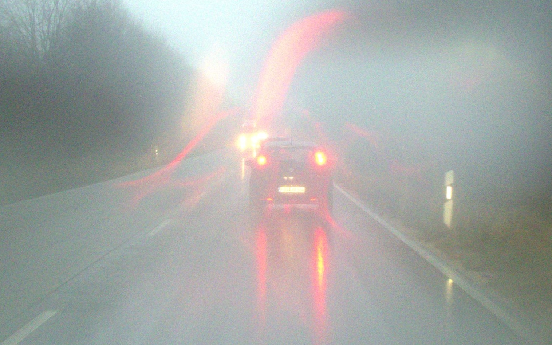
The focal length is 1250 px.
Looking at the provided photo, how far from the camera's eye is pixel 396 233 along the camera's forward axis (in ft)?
62.6

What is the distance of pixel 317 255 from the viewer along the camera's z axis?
23822 mm

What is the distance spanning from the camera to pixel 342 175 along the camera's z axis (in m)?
23.9

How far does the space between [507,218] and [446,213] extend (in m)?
0.92

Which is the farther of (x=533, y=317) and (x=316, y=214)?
(x=316, y=214)

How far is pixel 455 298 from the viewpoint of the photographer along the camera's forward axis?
18.9m

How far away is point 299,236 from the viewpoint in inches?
936

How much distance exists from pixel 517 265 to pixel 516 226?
4179 millimetres

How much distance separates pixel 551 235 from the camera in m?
18.8

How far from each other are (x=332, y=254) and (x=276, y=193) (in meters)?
1.58

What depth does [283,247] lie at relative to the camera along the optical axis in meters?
23.8

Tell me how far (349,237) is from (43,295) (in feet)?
40.0

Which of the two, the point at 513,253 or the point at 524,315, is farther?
the point at 513,253

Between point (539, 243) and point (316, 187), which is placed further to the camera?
point (316, 187)

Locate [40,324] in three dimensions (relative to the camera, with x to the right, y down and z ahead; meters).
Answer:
(-1.90, 1.22, 10.10)

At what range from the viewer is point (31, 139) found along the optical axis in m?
49.4

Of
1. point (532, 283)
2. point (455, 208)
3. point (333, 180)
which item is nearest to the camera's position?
point (532, 283)

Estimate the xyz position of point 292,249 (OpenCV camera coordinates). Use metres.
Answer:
(0.31, 1.46, 23.76)

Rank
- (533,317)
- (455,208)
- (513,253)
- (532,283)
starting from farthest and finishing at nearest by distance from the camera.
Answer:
(455,208) → (513,253) → (532,283) → (533,317)

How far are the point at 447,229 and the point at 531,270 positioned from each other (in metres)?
4.69

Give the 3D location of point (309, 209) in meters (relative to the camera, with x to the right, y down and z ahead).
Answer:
(0.64, 0.70, 23.80)

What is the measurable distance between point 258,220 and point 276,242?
1.83 feet

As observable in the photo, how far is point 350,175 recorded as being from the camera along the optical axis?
23.9 metres
